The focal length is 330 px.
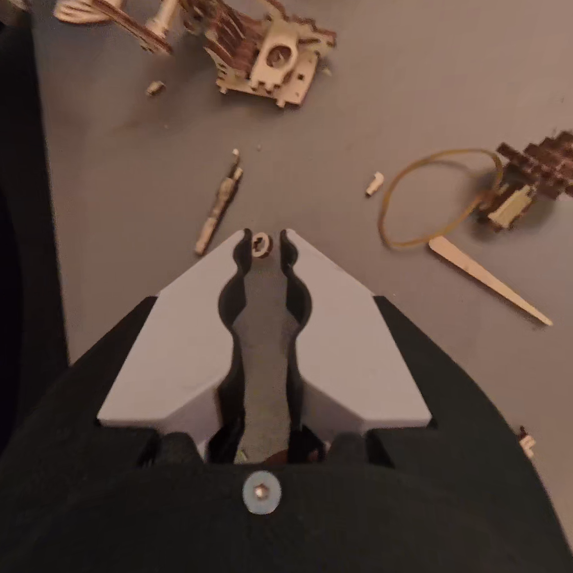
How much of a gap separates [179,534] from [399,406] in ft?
0.147

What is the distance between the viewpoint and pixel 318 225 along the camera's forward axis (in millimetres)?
162

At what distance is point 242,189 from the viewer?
0.566ft

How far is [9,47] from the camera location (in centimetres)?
23.0

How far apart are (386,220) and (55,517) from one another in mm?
147

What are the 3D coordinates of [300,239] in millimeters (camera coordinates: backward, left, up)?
(-123, -5, 18)

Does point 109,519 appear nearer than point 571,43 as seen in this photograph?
Yes

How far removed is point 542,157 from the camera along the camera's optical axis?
119 millimetres

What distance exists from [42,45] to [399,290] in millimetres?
292

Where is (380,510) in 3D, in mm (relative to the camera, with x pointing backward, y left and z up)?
(-51, -13, -32)

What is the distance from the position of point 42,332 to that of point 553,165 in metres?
0.270

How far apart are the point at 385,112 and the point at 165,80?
0.132 meters

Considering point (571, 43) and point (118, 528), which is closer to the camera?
point (118, 528)

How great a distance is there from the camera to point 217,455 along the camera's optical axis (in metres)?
0.166

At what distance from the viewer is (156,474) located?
2.06 inches

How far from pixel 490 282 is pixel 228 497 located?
5.18 inches

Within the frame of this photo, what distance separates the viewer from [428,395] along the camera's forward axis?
72mm

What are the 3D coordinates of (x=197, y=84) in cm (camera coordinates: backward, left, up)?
(-18.2, 5.2, 11.9)

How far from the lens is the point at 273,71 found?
152 millimetres

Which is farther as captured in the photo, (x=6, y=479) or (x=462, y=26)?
(x=462, y=26)

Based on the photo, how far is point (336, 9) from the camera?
16.4 cm
